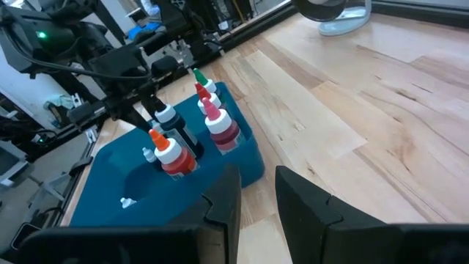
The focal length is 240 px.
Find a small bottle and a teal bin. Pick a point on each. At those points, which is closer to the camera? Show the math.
Small bottle: at (227, 136), depth ≈ 25.7 cm
Teal bin: at (122, 177), depth ≈ 41.7 cm
Depths: 25.7 < 41.7
Closer to the camera: small bottle
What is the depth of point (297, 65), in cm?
46.6
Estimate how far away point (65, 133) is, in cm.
73.1
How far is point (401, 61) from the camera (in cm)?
34.6
